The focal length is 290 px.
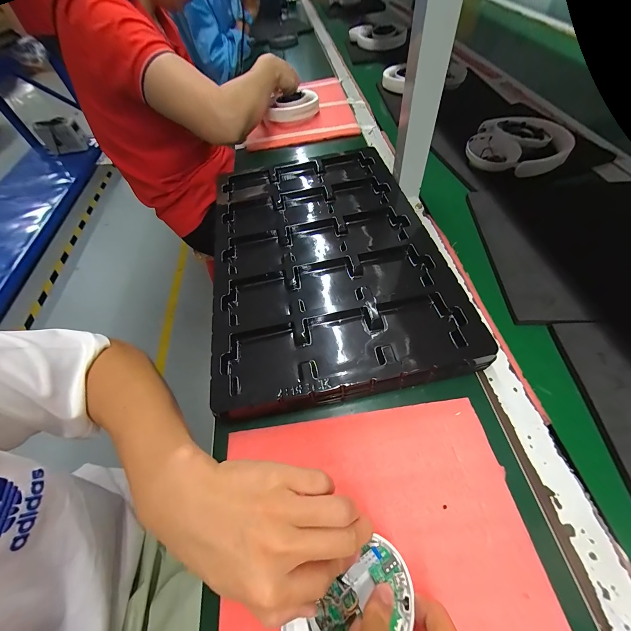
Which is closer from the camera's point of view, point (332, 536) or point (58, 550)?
point (332, 536)

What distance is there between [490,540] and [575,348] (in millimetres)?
225

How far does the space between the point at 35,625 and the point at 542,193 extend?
79.1cm

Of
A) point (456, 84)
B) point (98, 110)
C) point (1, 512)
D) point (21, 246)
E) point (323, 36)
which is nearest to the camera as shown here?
point (1, 512)

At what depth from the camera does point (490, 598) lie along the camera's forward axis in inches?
8.40

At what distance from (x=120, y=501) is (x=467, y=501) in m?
0.415

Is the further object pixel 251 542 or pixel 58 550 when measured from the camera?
pixel 58 550

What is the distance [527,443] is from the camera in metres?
0.275

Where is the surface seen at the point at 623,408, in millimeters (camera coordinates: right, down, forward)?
(300, 90, 278)

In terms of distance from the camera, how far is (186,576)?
352 mm

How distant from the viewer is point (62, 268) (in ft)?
5.379

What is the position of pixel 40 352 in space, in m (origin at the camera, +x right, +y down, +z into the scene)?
(-0.258, 0.035, 0.268)

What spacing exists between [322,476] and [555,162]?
0.613 meters

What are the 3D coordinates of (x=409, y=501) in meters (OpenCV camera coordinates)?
(0.083, 0.165, 0.254)

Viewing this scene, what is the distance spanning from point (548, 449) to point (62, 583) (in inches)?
17.75

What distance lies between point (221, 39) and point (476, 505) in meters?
1.357

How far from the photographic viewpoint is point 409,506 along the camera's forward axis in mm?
252

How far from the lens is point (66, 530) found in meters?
0.255

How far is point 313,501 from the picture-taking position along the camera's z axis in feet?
0.627

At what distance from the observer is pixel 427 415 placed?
0.961 ft

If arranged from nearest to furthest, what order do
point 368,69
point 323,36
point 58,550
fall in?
point 58,550, point 368,69, point 323,36

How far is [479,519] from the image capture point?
239 mm

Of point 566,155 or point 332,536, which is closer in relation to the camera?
point 332,536
